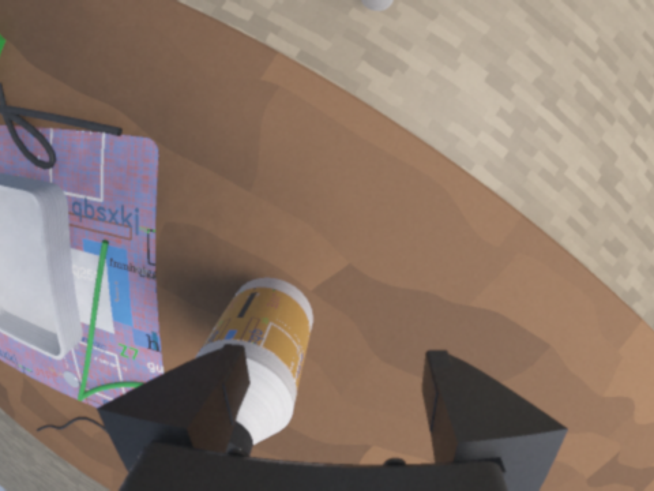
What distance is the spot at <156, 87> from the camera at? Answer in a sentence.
The spot at <156, 87> sits about 21.7 centimeters away.

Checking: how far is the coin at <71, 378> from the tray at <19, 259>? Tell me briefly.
Straight line: 13.4 centimeters.

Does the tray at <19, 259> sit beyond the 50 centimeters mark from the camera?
No

